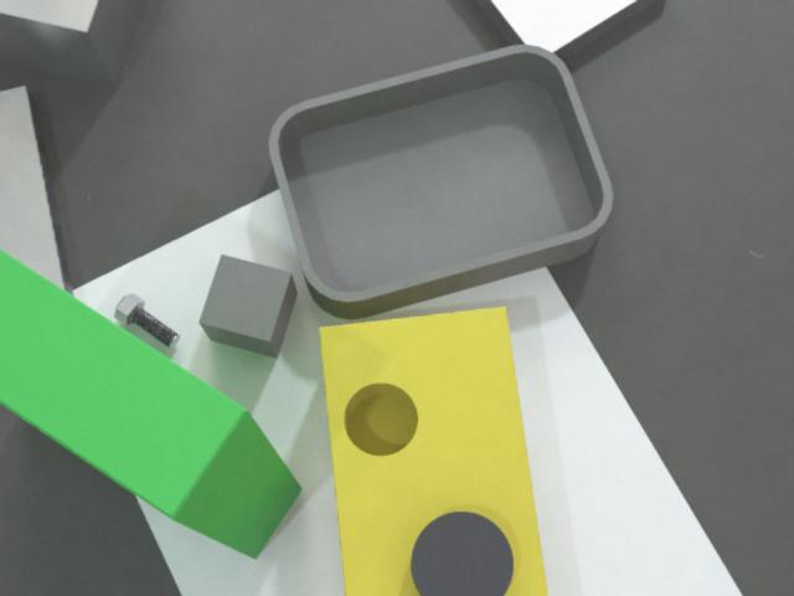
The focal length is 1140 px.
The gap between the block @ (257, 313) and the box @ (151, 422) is 3 cm.
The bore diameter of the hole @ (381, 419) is 3 cm.
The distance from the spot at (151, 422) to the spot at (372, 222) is 24 cm.
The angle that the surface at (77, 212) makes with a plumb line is 90°.
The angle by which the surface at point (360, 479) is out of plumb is 90°.
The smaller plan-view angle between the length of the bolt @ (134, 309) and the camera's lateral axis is 35°.
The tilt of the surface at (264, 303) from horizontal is 0°.
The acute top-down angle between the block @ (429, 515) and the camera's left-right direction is 83°.
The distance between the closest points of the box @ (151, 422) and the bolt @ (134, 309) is 2 cm.
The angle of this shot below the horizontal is 74°.
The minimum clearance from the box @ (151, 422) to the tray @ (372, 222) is 7 cm.
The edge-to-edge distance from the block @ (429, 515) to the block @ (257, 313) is 2 cm.
